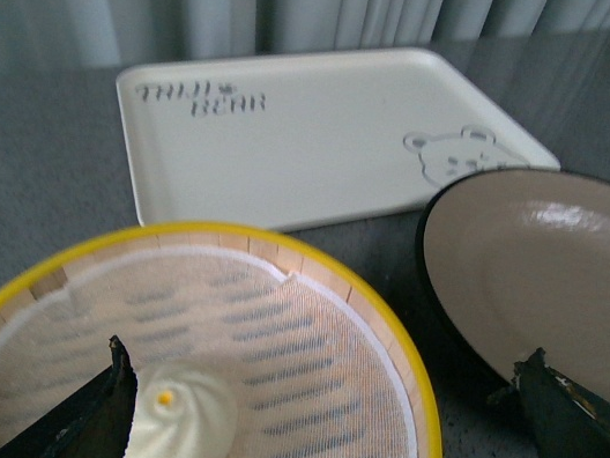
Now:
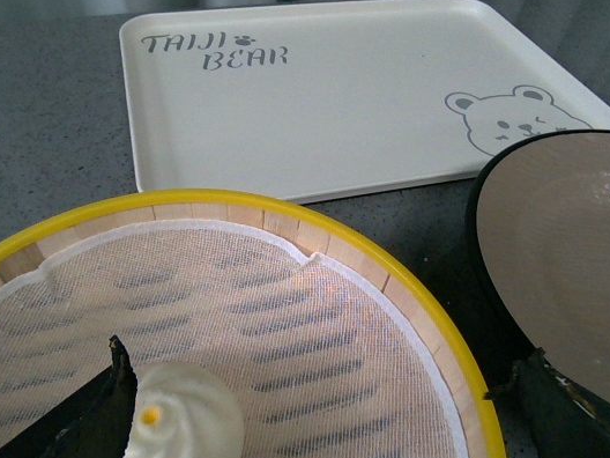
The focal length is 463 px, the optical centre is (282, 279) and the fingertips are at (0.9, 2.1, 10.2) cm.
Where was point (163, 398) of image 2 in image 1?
[174, 385]
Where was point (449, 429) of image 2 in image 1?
[401, 408]
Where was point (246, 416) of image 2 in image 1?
[239, 404]
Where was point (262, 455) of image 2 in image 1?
[252, 434]
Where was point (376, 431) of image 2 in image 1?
[343, 414]
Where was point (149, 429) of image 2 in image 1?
[164, 408]
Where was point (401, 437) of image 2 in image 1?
[364, 418]
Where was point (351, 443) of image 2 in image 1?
[324, 423]
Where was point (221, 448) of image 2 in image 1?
[220, 424]
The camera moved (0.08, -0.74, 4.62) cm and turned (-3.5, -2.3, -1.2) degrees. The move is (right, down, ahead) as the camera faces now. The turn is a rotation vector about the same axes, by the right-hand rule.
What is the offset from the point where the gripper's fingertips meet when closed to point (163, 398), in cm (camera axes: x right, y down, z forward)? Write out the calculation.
In image 1: (174, 385)
Lens distortion: small
Without the rotation = (174, 385) rotated by (3.5, 2.3, 1.2) degrees = (193, 353)
Shift in y = 353 - 398 = -45 px
Pixels from centre = 353 - 279 = 74 px
Depth = (focal length * move down - pixels from centre * move ahead) / shift = (463 * (-0.74) - 74 * 4.62) / (-45) = (-342.62 - 341.88) / (-45) = -684.5 / (-45) = 15.2 cm
Right of the camera = (x - centre x) * depth / focal length = (163 - 282) * 15.2 / 463 = -3.9 cm
Down from the camera = (y - centre y) * depth / focal length = (398 - 279) * 15.2 / 463 = 3.9 cm
Offset = (right, down, depth) - fingertips = (-3.9, 3.9, 15.2) - (0.9, 2.1, 10.2) = (-4.8, 1.8, 5.0) cm
Between the fingers? no
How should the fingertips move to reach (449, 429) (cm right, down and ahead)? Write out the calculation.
In image 1: (401, 408)
Lens distortion: small
Without the rotation = (401, 408) rotated by (3.5, 2.3, 1.2) degrees = (417, 382)
Shift in y = 382 - 429 = -47 px
Pixels from centre = 382 - 279 = 103 px
Depth = (focal length * move down - pixels from centre * move ahead) / shift = (463 * (-0.74) - 103 * 4.62) / (-47) = (-342.62 - 475.86) / (-47) = -818.48 / (-47) = 17.4 cm
Right of the camera = (x - centre x) * depth / focal length = (449 - 282) * 17.4 / 463 = 6.3 cm
Down from the camera = (y - centre y) * depth / focal length = (429 - 279) * 17.4 / 463 = 5.6 cm
Offset = (right, down, depth) - fingertips = (6.3, 5.6, 17.4) - (0.9, 2.1, 10.2) = (5.4, 3.5, 7.2) cm
Between the fingers? no
